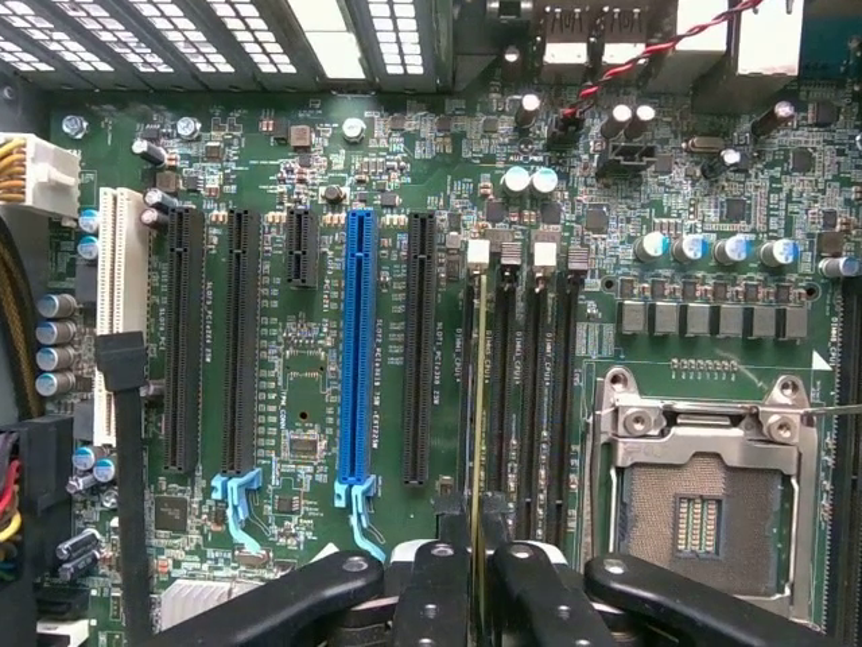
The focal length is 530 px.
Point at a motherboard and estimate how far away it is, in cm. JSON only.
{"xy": [406, 302], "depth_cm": 18.1}
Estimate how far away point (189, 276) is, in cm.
18.1
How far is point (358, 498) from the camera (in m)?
0.17
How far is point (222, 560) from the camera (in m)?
0.19
